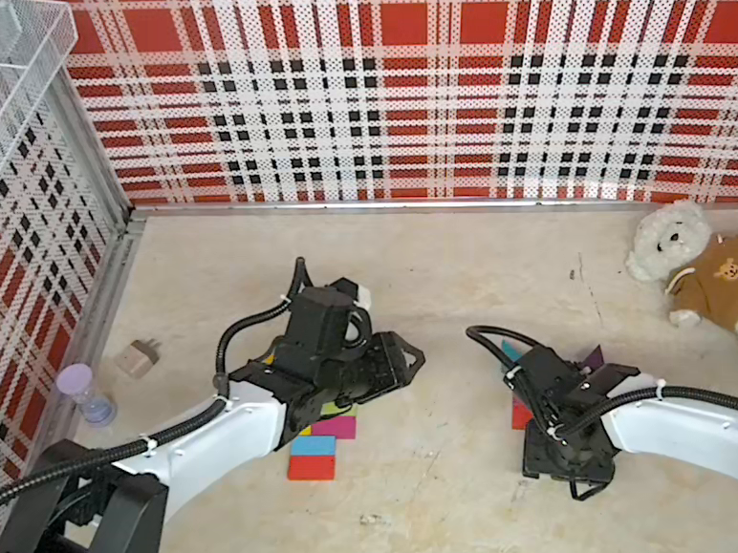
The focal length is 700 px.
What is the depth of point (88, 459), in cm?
48.2
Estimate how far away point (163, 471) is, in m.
0.493
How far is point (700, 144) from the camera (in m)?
1.194
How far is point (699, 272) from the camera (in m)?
1.052
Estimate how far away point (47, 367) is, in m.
1.044
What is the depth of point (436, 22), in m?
1.010
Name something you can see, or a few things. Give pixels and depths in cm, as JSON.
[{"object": "red block", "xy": [298, 468], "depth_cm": 91.5}, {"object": "small brown white object", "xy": [138, 358], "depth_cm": 101.5}]
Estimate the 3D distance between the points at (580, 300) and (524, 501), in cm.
35.0
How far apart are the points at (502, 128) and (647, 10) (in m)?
0.290
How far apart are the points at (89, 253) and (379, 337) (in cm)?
66.2
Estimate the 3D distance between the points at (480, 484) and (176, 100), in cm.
74.7
